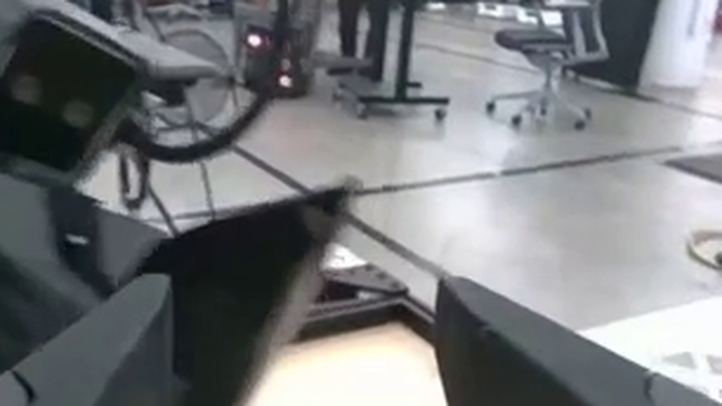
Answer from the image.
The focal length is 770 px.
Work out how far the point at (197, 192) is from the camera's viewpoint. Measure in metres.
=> 3.410 m
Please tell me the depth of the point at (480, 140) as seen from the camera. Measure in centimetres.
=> 443.3 cm
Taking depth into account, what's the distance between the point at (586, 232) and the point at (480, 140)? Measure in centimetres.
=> 123.4 cm
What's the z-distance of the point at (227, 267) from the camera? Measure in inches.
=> 5.3 in
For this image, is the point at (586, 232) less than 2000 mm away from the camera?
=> no
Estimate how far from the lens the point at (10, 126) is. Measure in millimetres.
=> 217 mm
